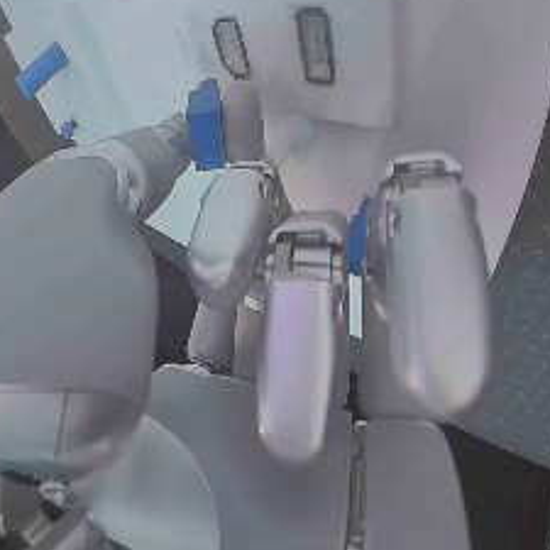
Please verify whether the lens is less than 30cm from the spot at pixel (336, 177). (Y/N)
Y
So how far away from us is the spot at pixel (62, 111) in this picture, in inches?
9.9
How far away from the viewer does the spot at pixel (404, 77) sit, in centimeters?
10.4
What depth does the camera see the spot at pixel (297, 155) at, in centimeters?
15.4
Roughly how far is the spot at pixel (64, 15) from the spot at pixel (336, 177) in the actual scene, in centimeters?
19.7
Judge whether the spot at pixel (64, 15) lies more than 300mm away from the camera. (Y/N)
N
